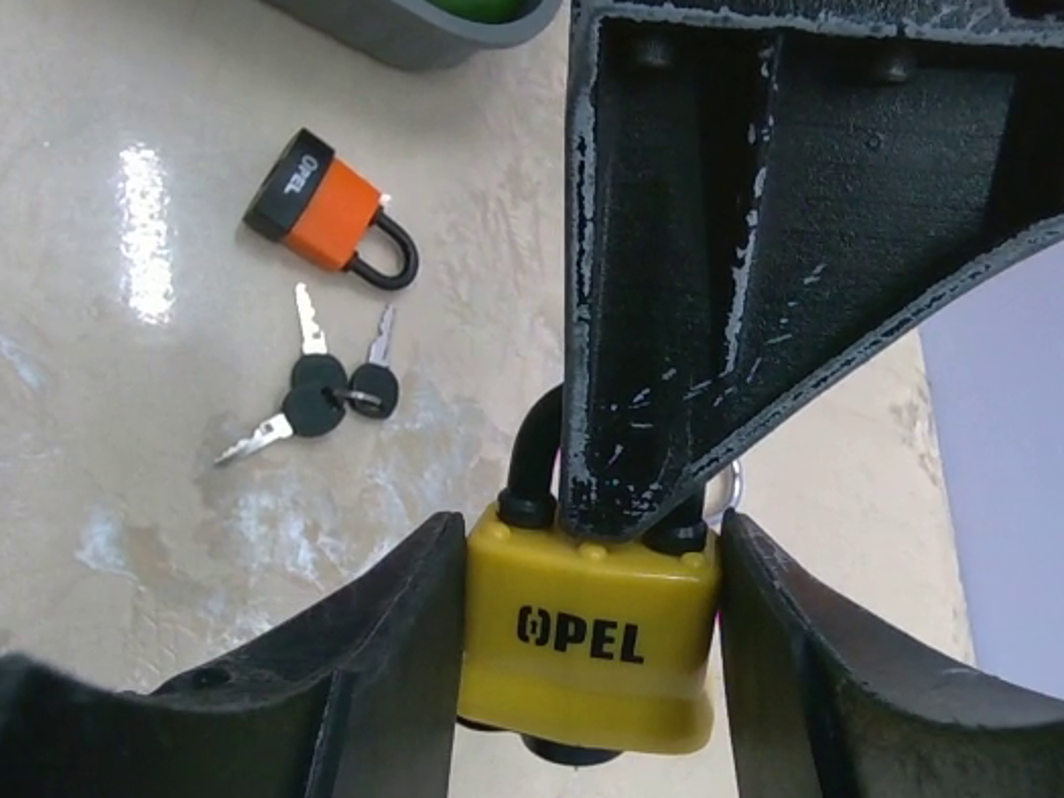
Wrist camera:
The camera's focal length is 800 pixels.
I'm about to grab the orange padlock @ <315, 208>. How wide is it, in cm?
4.3 cm
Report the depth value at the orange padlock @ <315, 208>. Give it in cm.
32.1 cm
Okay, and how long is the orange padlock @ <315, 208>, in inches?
2.9 in
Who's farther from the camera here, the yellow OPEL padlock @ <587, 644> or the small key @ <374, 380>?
the small key
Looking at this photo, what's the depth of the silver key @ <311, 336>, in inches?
13.1 in
